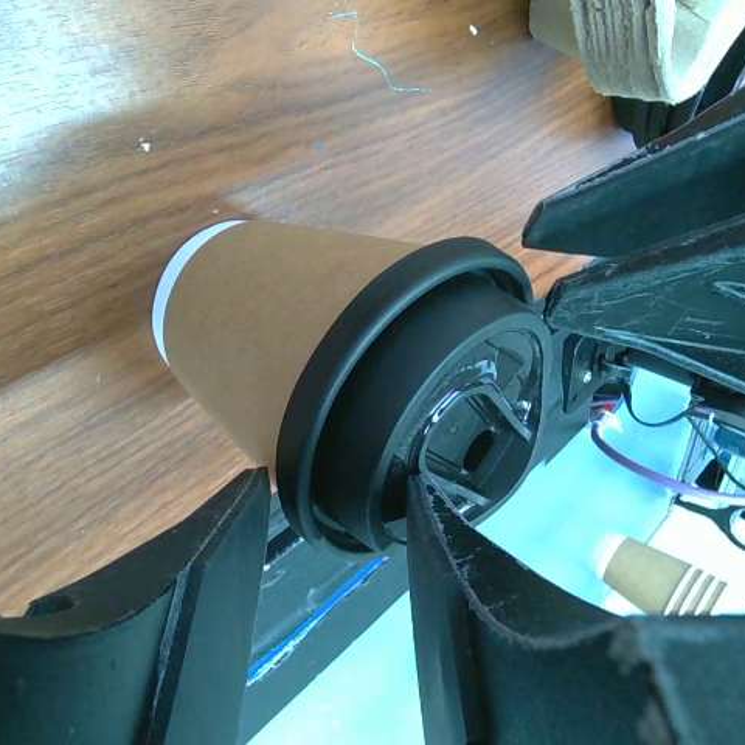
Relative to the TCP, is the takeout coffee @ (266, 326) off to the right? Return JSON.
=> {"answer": false}
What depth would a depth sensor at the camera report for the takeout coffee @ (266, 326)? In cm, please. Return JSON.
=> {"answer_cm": 14.7}
